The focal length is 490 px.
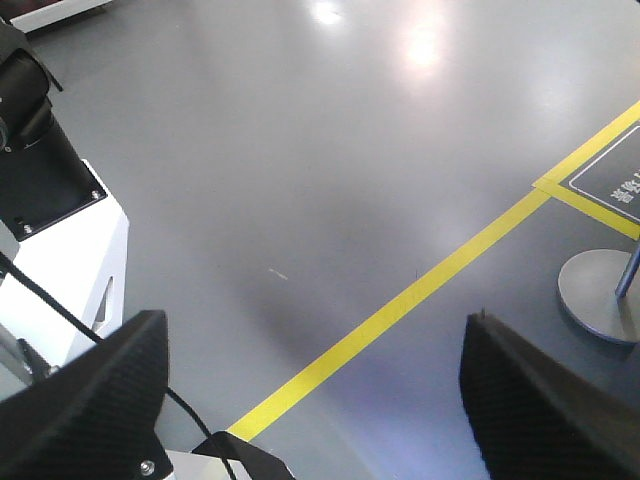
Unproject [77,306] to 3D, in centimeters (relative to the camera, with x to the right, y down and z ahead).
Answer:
(-22.7, 7.5, 46.7)

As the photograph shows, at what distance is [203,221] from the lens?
162.3 centimetres

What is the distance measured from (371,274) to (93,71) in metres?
1.966

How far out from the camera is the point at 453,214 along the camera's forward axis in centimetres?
150.3

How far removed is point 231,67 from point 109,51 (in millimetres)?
788

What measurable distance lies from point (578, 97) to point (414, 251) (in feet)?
3.214

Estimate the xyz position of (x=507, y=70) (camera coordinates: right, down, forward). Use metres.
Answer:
(0.760, -0.634, 2.001)

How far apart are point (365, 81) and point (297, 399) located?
4.662 feet

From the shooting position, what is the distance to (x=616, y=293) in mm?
1226

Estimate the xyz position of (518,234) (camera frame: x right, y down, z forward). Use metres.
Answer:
(0.577, 0.021, 1.434)

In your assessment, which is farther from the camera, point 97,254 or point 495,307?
point 495,307

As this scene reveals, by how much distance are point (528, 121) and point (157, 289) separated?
1.372m

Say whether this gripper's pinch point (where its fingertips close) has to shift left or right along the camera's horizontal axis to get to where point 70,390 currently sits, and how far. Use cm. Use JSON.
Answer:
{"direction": "left", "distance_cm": 4.0}

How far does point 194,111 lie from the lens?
214.9 centimetres

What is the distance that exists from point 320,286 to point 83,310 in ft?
3.061

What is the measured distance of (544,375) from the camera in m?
0.090

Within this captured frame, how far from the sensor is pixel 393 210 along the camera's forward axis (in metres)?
1.538

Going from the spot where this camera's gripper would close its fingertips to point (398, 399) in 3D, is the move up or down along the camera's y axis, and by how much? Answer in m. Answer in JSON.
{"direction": "down", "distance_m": 0.369}

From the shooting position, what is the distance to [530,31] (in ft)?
7.189

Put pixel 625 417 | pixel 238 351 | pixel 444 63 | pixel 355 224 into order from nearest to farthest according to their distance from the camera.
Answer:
1. pixel 625 417
2. pixel 238 351
3. pixel 355 224
4. pixel 444 63

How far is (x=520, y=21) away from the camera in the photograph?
88.78 inches

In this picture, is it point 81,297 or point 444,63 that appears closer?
point 81,297

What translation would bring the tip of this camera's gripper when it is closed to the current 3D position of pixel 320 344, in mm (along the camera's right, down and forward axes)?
(3, 271, 1142)

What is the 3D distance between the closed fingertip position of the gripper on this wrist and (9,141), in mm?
409

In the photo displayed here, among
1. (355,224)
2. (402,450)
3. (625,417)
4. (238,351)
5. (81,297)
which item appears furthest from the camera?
(355,224)

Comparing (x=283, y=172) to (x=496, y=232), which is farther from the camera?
(x=283, y=172)

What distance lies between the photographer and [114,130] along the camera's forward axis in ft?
6.983
